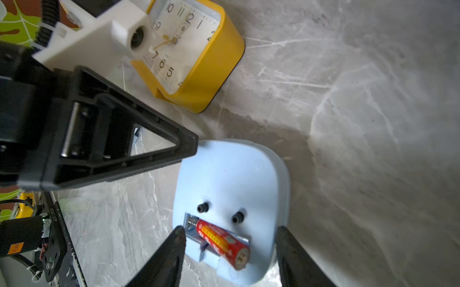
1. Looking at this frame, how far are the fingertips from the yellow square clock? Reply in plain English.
The yellow square clock sits 138 millimeters from the gripper's fingertips.
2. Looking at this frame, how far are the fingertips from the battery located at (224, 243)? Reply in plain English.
The battery located at (224, 243) sits 11 millimeters from the gripper's fingertips.
